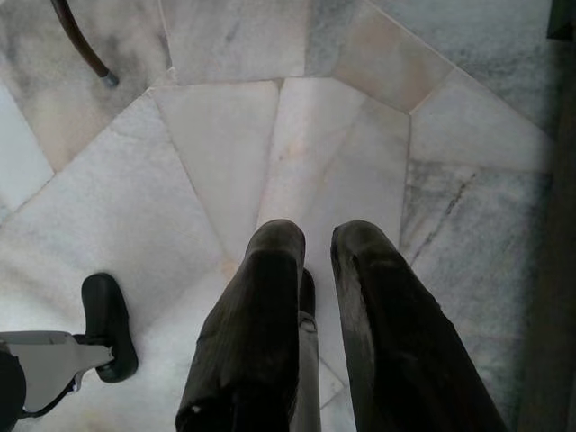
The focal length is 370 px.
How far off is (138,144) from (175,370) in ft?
1.36

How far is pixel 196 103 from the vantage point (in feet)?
2.15

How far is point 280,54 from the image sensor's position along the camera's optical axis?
651mm

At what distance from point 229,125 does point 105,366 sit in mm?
458

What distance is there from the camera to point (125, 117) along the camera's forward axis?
661 mm

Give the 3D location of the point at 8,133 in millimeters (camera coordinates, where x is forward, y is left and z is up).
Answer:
(675, 522, 150)

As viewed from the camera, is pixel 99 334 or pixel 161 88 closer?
pixel 99 334

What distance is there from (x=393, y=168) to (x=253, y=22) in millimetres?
367

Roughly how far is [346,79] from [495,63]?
26.4 centimetres

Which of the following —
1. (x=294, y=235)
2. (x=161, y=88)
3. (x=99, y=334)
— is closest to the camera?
(x=294, y=235)

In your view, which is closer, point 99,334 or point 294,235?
point 294,235

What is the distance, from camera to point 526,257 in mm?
628

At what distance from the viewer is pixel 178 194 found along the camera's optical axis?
0.65 meters

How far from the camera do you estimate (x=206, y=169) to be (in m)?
0.65

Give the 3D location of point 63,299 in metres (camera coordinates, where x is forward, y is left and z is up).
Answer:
(0.664, 0.413, -0.158)

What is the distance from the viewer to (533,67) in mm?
631

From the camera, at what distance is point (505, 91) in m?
0.63

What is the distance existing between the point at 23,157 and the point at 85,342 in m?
0.38

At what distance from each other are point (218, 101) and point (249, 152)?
0.11 metres

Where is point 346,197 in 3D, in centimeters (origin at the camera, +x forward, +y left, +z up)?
(64.2, -10.5, 2.8)

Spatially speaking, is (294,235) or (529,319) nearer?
(294,235)

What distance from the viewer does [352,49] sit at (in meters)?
0.65

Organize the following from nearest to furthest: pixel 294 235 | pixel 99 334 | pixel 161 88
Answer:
1. pixel 294 235
2. pixel 99 334
3. pixel 161 88
